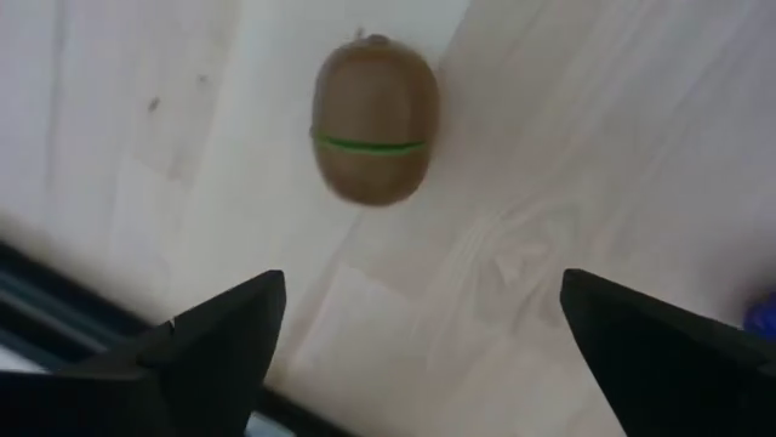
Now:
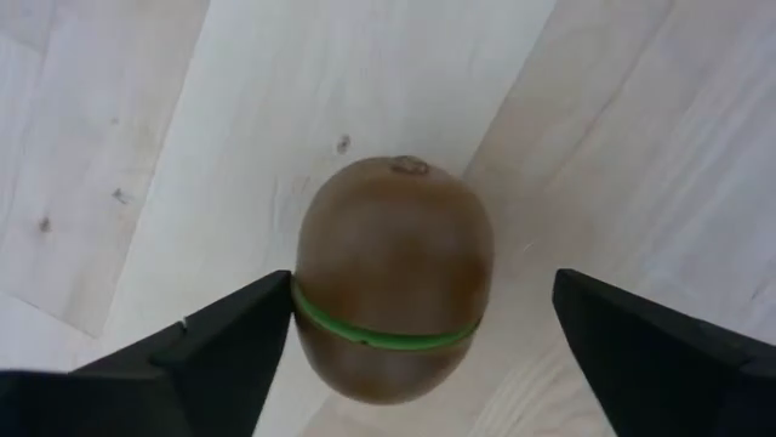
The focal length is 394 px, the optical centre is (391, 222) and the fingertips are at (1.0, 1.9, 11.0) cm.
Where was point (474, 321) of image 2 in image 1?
[424, 138]
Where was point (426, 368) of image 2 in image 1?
[399, 174]
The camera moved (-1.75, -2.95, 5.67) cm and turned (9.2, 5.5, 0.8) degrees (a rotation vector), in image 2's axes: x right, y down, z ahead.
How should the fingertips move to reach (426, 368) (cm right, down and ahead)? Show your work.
In image 1: (399, 174)
Lens distortion: small
Without the rotation = (399, 174) rotated by (-9.2, -5.5, -0.8) degrees = (361, 238)
Disparity in y = 238 - 368 = -130 px
Pixels from centre = 238 - 222 = 16 px
Depth = (focal length · move down - pixels from centre · move ahead) / disparity = (394 · (-2.95) - 16 · 5.67) / (-130) = (-1162.3 - 90.72) / (-130) = -1253.02 / (-130) = 9.6 cm
Right of the camera = (x - centre x) · depth / focal length = (426 - 391) · 9.6 / 394 = 0.9 cm
Down from the camera = (y - centre y) · depth / focal length = (368 - 222) · 9.6 / 394 = 3.6 cm
Offset = (right, down, depth) - fingertips = (0.9, 3.6, 9.6) - (1.0, 1.9, 11.0) = (-0.1, 1.7, -1.4) cm
Between the fingers? maybe
